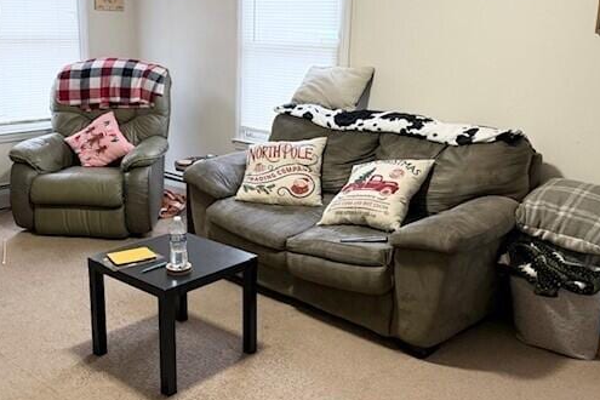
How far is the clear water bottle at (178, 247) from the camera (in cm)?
277.9
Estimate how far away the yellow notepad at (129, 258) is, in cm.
292.2
